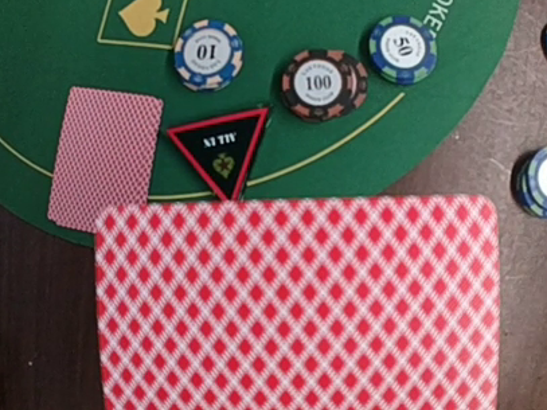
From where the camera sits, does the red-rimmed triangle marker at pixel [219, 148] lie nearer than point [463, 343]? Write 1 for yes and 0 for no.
0

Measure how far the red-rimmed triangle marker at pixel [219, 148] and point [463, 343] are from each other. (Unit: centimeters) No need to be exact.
21 cm

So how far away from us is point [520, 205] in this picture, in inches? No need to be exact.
10 in

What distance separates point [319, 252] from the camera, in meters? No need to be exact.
0.06 m

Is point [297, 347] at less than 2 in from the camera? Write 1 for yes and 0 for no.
0

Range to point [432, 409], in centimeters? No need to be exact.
6 cm

